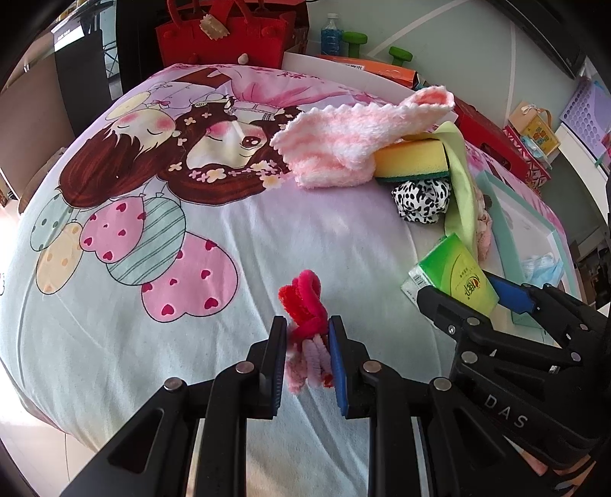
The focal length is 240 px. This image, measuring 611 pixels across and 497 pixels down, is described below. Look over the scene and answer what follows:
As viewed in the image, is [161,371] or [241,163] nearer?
[161,371]

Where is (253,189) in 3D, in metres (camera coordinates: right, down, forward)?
(-0.040, -0.058, 0.175)

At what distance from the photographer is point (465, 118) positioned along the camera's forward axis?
0.402 meters

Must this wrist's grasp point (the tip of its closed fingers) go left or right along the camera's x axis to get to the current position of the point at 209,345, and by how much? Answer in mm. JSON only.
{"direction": "left", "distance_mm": 55}

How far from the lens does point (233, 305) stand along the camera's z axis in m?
0.136

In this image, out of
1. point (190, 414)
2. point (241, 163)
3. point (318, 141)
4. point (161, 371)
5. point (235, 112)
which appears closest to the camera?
point (190, 414)

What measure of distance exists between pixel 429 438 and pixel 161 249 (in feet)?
0.573

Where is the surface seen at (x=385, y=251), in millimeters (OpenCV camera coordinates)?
(62, -9, 173)

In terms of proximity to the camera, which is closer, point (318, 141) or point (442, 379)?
point (442, 379)

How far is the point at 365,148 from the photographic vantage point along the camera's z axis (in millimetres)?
149

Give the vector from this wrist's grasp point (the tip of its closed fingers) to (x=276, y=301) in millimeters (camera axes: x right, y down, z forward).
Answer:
(-17, -11, 11)

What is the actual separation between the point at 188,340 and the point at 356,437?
0.115 m

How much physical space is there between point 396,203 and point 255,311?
147mm

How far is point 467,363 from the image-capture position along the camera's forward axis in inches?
2.54

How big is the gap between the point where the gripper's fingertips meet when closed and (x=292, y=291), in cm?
2.5

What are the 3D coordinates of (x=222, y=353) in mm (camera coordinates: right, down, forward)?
(-47, 51, 122)

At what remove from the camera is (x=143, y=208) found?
0.488ft

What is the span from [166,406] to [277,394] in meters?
0.038

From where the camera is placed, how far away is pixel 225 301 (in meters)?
0.136

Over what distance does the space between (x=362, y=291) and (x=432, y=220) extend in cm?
9.5

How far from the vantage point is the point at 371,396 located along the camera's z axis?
67 mm

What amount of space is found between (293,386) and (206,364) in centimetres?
5.1

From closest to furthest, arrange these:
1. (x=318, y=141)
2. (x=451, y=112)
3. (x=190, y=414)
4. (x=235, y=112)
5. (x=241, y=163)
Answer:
(x=190, y=414)
(x=318, y=141)
(x=241, y=163)
(x=235, y=112)
(x=451, y=112)

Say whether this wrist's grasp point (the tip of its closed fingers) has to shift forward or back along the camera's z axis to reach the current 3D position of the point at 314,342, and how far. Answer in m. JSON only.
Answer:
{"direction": "back", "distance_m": 0.019}

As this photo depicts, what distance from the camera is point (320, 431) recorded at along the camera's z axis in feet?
0.357

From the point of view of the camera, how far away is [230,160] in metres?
0.189

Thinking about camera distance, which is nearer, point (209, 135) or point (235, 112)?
point (209, 135)
